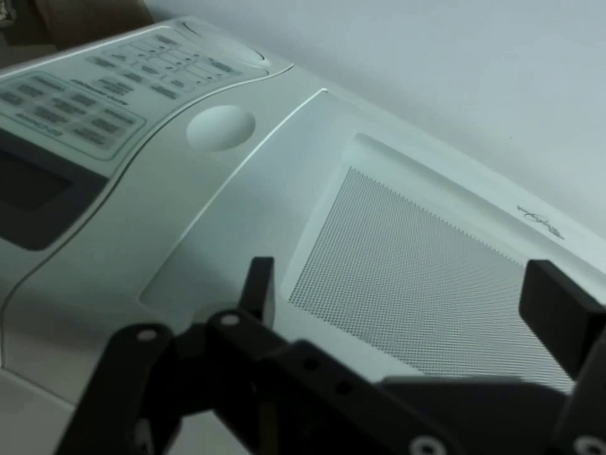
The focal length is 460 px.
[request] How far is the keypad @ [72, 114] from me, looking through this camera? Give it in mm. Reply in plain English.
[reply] Roughly 215 mm from the viewpoint.
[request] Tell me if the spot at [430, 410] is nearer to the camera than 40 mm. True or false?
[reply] false
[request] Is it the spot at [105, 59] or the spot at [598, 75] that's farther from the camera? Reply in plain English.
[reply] The spot at [598, 75].
